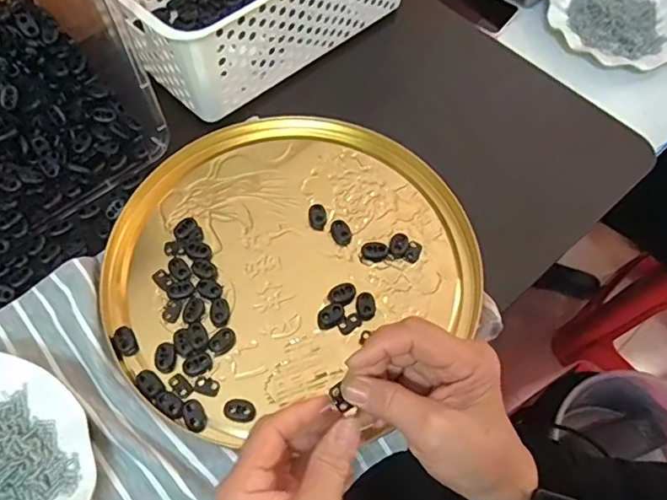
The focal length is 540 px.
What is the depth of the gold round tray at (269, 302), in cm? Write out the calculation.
Endpoints: (110, 347), (450, 188)
Real size: about 30.6 cm
Apparent size = sqrt((450 - 110)^2 + (347 - 188)^2) = 375 px
Depth = focal length * real size / apparent size = 540 * 30.6 / 375 = 44.1 cm
